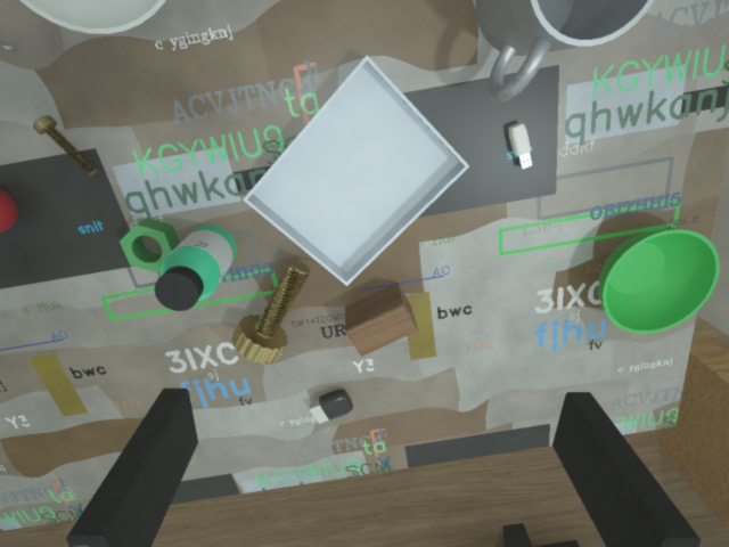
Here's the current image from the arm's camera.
Quick one: depth of the block at (379, 319)? (Unit: centimeters) Format: JSON -> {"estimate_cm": 36.4}
Compute the depth of the spot at pixel (253, 15) in camera coordinates. (Unit: centimeters) Format: JSON -> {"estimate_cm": 30.6}
camera to the mug at (531, 26) longer than camera to the tray at (357, 174)? Format: JSON -> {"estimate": false}
The bottle at (195, 268) is how far from the camera? (Unit: centimeters) Format: JSON -> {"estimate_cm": 30.7}
Give me the range from the camera to the bolt at (264, 331). (Unit: centimeters) Format: JSON -> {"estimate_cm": 37.8}
Judging by depth only, is the nut at (139, 250) nearer to the viewer than the spot at pixel (114, 376)? Format: JSON -> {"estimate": true}
How far away from the viewer does the plug at (521, 144) sit? (Unit: centimeters) Format: JSON -> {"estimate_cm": 34.1}
